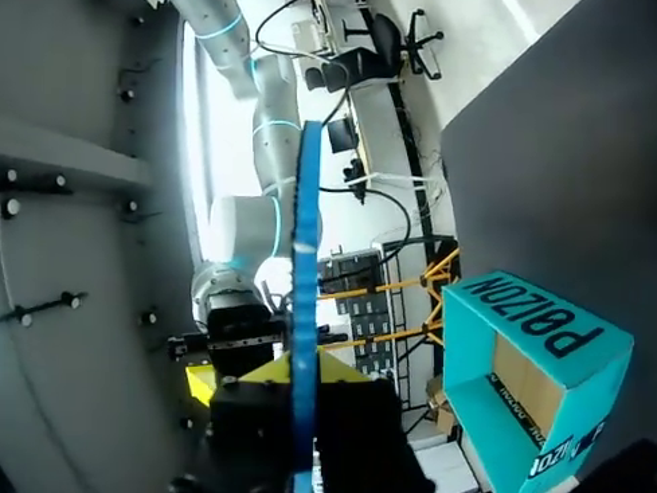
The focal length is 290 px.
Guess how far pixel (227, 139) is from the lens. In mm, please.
2987
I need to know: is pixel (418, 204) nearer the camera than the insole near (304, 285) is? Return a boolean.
false
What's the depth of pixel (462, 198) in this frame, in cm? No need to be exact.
72
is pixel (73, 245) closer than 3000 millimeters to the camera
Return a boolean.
true
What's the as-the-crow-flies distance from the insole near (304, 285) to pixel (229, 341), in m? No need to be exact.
0.19
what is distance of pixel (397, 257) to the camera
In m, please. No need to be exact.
3.11
